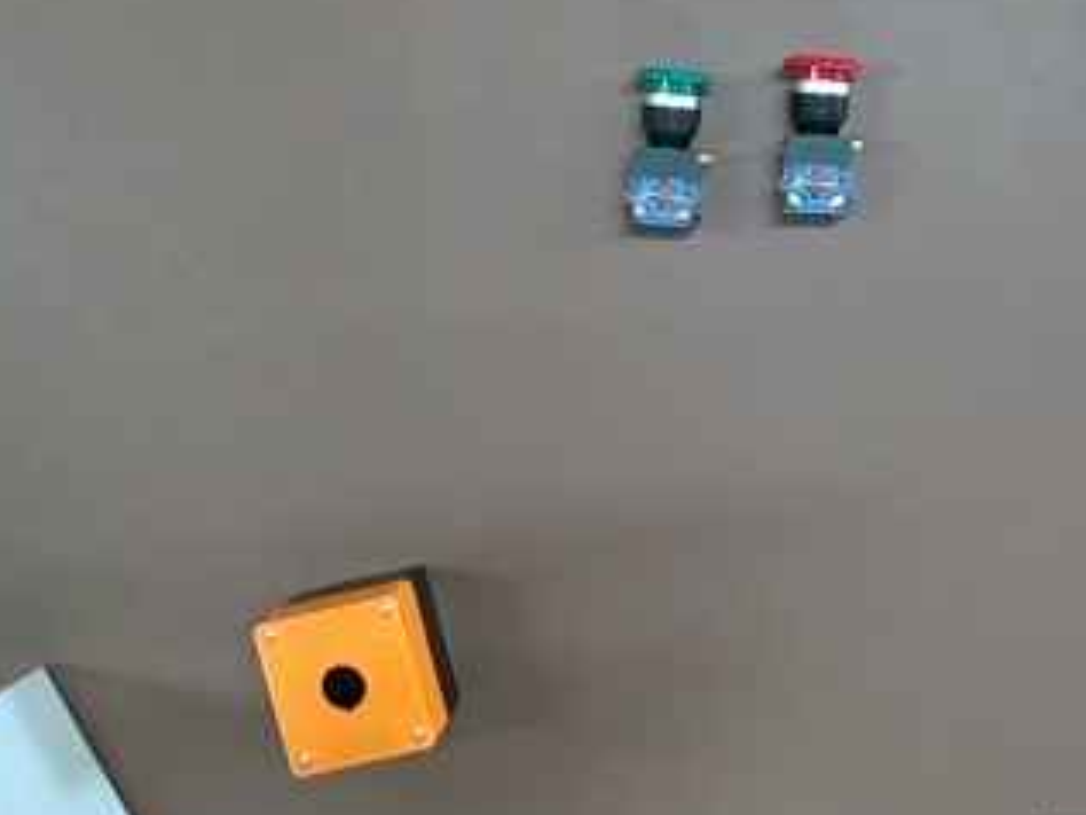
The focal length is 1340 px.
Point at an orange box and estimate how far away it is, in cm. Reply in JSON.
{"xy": [359, 672], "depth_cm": 63.9}
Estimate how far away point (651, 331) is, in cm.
68.5
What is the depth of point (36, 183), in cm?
68.0
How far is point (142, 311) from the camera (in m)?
0.686
